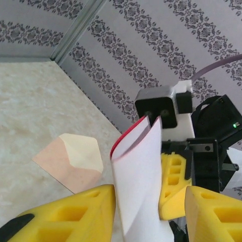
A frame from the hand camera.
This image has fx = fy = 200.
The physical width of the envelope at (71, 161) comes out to 6in.
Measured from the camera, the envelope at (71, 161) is 21in away.
